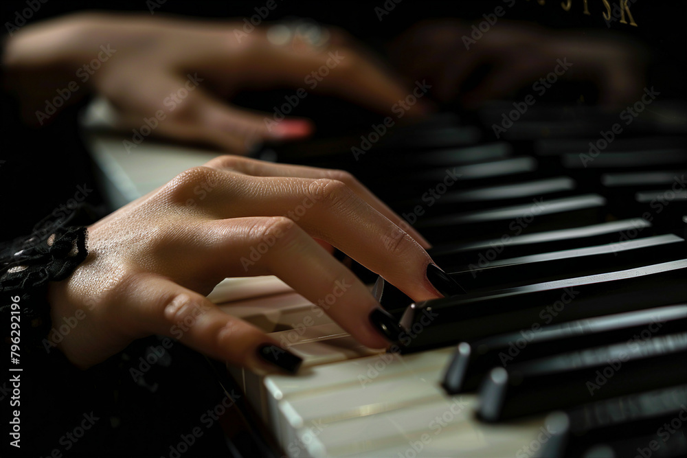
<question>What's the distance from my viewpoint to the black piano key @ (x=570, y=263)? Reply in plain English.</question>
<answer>Seen from the camera, the black piano key @ (x=570, y=263) lies at a depth of 30.9 centimetres.</answer>
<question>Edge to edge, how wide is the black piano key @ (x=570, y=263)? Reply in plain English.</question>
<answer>Edge to edge, the black piano key @ (x=570, y=263) spans 0.9 centimetres.</answer>
